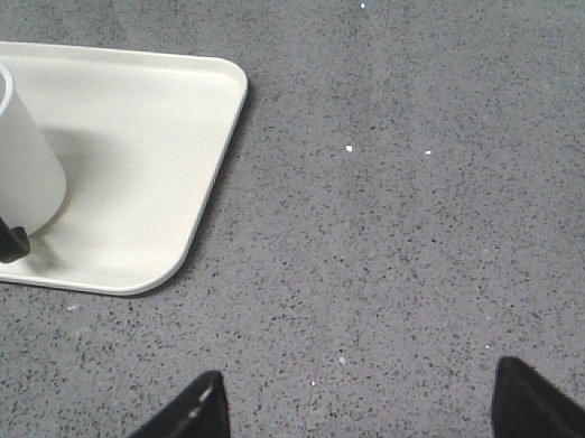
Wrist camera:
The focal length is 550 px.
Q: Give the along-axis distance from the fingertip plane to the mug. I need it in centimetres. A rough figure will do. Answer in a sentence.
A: I'd say 24 centimetres.
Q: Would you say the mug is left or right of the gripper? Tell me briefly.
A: The mug? left.
